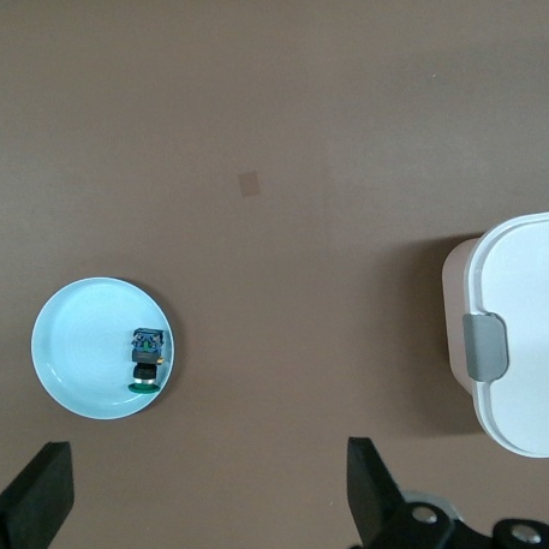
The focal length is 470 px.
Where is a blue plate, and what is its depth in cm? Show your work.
Location: (75, 338)
Endpoints: (31, 348), (173, 348)
Span in the image = 173 - 31 = 142 px
True span ≈ 18.4 cm
Depth = focal length · true span / span in the image = 470 · 18.4 / 142 = 60.9 cm
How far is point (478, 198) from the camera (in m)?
0.579
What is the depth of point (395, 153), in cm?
58.0
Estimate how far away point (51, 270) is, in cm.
60.9
